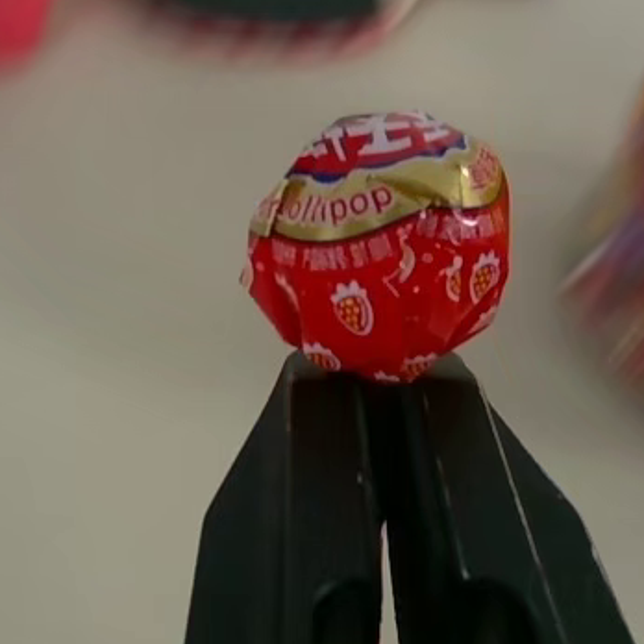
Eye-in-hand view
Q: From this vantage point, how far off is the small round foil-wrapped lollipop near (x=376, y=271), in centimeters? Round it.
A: 7 cm or so.
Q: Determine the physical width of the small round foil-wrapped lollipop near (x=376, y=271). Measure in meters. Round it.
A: About 0.03 m.
